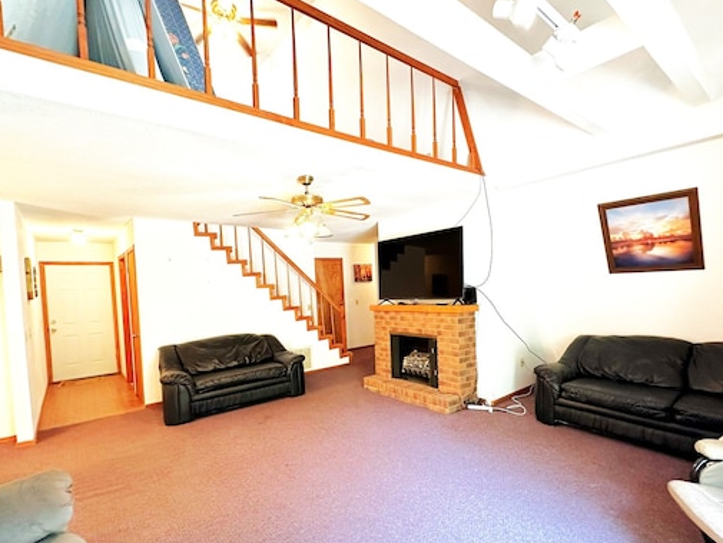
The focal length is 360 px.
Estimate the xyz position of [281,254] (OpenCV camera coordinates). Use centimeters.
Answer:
(-125, -24, 587)

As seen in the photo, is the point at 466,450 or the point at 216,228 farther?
the point at 216,228

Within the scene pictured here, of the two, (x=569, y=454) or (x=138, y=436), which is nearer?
(x=569, y=454)

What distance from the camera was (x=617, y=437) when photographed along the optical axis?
2913mm

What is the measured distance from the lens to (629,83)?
9.67ft

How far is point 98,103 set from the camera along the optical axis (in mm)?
1976

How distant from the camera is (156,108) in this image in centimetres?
213

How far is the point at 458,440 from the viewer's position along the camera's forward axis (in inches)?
121

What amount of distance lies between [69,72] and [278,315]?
417 cm

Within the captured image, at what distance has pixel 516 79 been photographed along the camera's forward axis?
2248mm

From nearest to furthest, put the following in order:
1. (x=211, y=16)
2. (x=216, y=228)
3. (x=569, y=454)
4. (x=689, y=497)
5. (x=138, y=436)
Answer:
(x=689, y=497)
(x=569, y=454)
(x=138, y=436)
(x=211, y=16)
(x=216, y=228)

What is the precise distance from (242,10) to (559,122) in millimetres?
3618

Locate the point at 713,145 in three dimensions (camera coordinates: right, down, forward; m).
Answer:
(2.85, -1.00, 2.93)

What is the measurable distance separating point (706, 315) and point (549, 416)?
5.31 ft

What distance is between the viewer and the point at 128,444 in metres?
3.37

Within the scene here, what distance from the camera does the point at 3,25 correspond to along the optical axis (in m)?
1.98

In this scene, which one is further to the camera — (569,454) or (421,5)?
(569,454)

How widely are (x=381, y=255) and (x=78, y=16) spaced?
358 cm

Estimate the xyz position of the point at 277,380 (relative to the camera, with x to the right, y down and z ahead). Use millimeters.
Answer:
(-1064, 1406, 4587)

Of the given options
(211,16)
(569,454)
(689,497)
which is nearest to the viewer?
(689,497)

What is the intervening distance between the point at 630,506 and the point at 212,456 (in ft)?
9.98

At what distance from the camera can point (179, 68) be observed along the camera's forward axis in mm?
2405

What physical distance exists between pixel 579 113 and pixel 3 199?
5.07 meters
